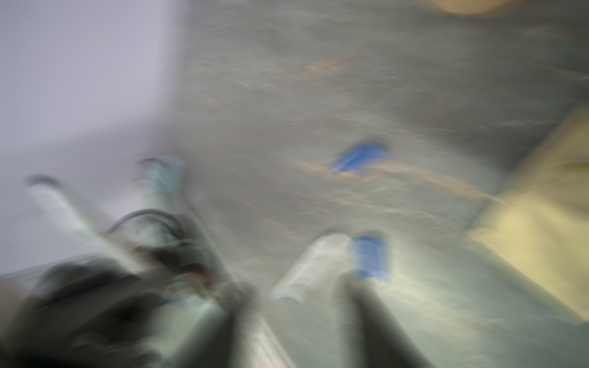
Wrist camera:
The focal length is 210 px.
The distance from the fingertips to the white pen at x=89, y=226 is 125 mm.
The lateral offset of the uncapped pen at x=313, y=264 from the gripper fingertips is 20 mm right.
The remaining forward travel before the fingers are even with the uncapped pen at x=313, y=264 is 104 mm.
